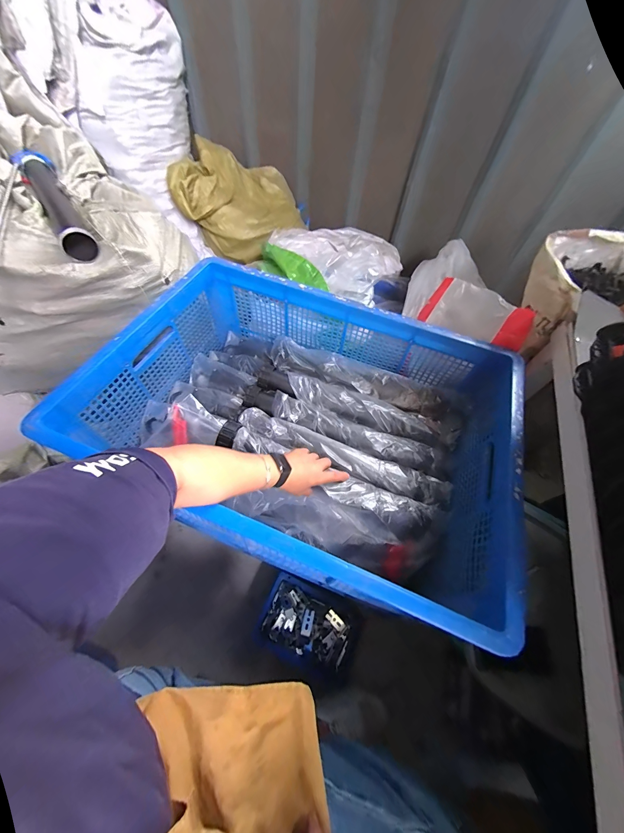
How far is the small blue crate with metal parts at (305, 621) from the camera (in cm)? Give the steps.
Opposite edges: (264, 608), (355, 647)
Actual size ≈ 24.6 cm
Apparent size = √((355 - 264)² + (647 - 608)²) = 99 px
Focal length ≈ 290 px
Depth = focal length × actual size / apparent size = 290 × 24.6 / 99 = 72.1 cm
